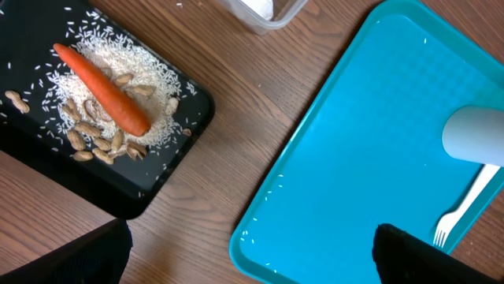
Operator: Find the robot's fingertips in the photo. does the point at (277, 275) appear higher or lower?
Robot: In the photo, the point at (277, 275) appears lower than the robot's fingertips.
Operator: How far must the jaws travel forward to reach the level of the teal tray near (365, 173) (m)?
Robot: Roughly 0.229 m.
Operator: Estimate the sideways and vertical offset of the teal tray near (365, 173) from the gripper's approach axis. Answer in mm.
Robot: The alignment correction needed for the teal tray near (365, 173) in gripper coordinates is 155 mm right and 121 mm down.
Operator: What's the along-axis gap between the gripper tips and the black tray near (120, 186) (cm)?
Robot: The black tray near (120, 186) is 19.9 cm ahead.
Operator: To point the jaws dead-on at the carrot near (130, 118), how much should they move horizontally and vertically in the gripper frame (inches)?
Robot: The alignment correction needed for the carrot near (130, 118) in the end effector's frame is 5.3 in left and 1.1 in down.
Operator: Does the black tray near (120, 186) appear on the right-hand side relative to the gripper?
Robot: No.
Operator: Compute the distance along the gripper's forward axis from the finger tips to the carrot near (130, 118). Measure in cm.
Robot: Around 19.1 cm to go.
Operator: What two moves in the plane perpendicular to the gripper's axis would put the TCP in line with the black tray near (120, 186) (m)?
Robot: It's 0.172 m left and 0.123 m down in the gripper's frame.
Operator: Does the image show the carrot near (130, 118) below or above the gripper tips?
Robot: The carrot near (130, 118) appears above the gripper tips in the image.
